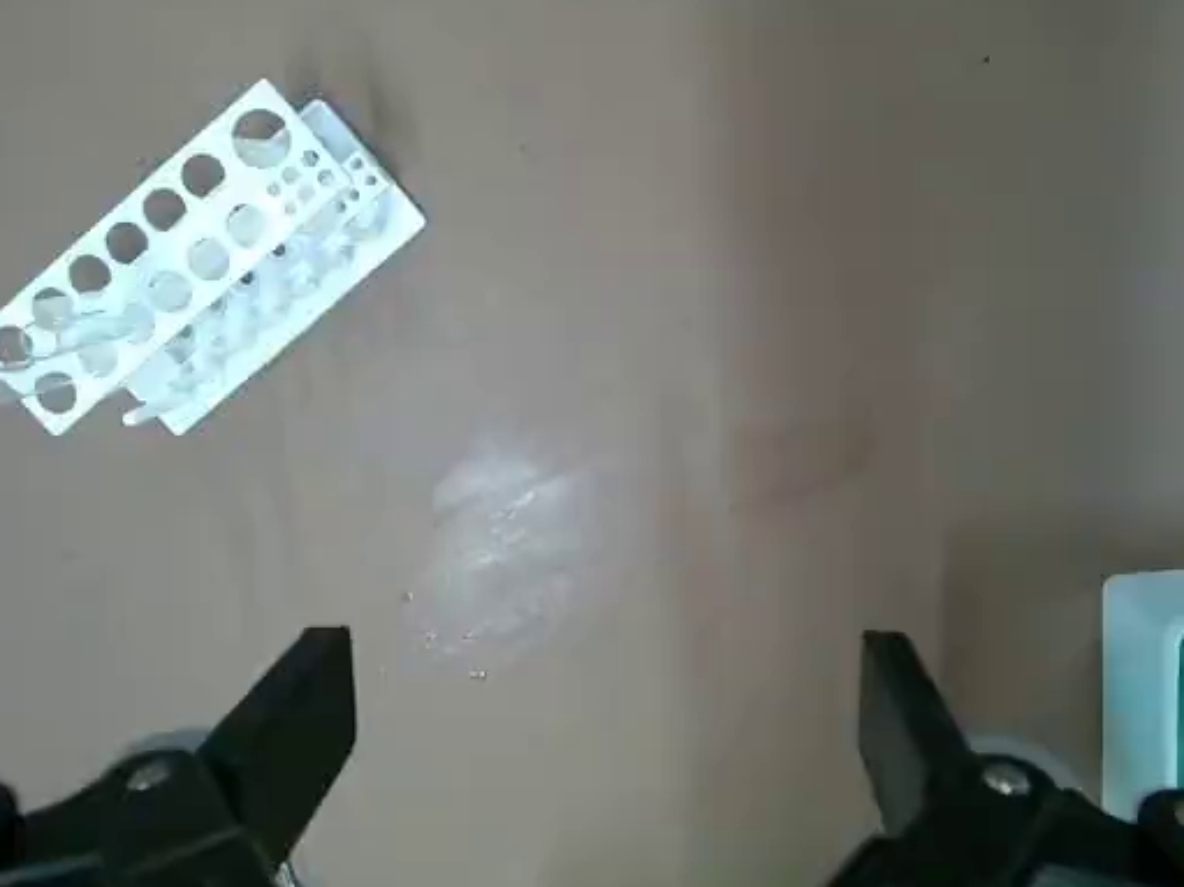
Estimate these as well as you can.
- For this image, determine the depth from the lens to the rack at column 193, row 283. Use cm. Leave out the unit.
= 48.2
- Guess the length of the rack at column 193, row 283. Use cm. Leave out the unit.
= 24.0
